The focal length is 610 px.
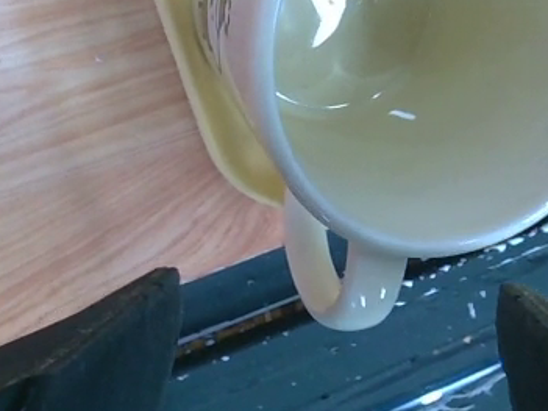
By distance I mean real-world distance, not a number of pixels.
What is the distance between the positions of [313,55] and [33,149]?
0.296 ft

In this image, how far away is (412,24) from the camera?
0.19 meters

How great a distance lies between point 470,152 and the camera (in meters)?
0.14

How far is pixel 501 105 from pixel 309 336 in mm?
132

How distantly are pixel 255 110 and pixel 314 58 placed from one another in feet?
0.31

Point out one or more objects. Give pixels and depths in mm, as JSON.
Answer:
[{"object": "cream cup", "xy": [439, 38], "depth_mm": 184}]

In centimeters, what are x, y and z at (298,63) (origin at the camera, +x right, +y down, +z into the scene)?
(0.8, -4.5, 19.5)

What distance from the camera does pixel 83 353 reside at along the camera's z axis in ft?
0.32

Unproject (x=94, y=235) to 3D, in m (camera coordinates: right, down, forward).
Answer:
(-0.059, 0.010, 0.208)

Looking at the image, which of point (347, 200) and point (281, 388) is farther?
point (281, 388)

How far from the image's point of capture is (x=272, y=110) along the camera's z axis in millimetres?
103

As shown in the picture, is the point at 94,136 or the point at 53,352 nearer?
the point at 53,352

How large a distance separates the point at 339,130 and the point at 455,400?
0.16 m

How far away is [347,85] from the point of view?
0.20m

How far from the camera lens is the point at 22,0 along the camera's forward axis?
0.577 feet

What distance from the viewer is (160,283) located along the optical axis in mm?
136

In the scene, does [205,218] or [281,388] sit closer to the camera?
[205,218]

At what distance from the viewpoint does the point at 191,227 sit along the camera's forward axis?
215 millimetres
